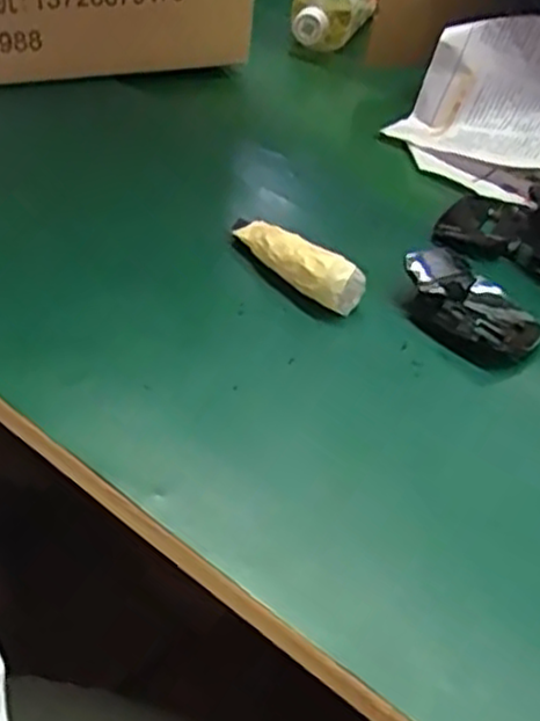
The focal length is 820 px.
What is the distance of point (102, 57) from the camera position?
26.35 inches

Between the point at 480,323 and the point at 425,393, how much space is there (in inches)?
2.11

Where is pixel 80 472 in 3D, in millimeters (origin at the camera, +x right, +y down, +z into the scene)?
(-82, 48, 354)

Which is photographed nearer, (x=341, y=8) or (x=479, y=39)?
(x=479, y=39)

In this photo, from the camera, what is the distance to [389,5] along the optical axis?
2.366ft

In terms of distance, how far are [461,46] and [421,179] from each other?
0.13m

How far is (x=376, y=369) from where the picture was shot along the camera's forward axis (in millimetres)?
426

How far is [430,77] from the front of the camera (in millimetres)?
687

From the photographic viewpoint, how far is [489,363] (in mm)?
427

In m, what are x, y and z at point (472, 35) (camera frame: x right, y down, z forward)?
(0.161, -0.258, 0.648)

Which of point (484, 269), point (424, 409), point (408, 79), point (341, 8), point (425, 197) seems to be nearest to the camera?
point (424, 409)

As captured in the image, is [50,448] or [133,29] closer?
[50,448]

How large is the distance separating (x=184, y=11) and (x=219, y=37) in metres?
0.04

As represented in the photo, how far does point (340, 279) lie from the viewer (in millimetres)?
433

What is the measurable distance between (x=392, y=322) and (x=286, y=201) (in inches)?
6.57

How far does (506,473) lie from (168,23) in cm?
48.7

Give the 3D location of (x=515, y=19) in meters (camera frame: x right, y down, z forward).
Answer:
(0.190, -0.264, 0.632)

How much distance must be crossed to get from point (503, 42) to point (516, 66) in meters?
0.02

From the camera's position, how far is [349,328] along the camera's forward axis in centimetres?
44.2

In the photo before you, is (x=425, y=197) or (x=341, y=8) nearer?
(x=425, y=197)

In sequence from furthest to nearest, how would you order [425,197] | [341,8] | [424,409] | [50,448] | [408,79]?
[341,8] → [408,79] → [425,197] → [424,409] → [50,448]

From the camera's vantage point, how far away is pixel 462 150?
0.61 metres

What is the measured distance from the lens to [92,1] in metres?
0.64
